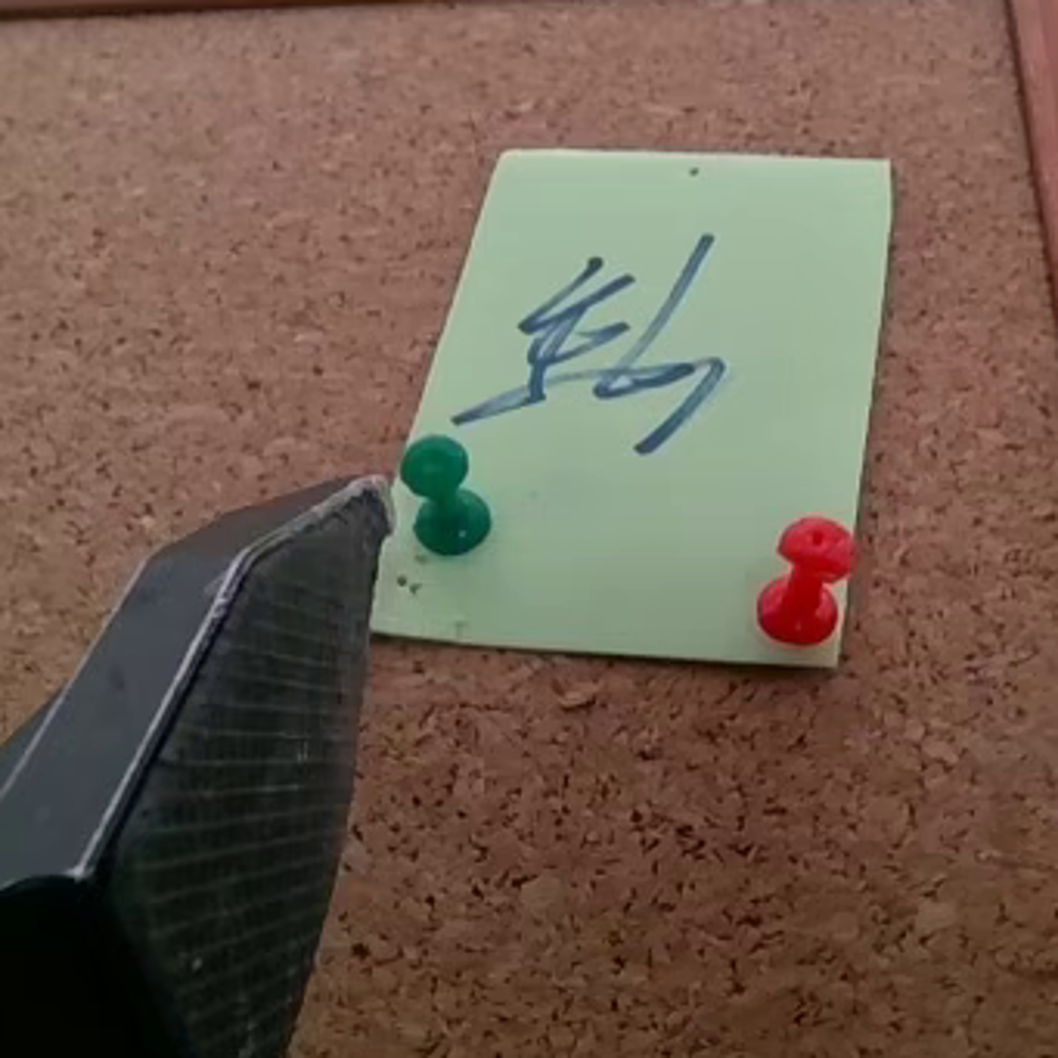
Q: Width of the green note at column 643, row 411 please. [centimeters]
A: 5.2 cm or so.
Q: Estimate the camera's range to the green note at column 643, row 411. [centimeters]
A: Roughly 13.8 cm from the viewpoint.
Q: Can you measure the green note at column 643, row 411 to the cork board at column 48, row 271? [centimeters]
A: Close to 8.7 cm.
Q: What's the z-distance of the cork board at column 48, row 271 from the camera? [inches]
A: I'd say 6.4 in.
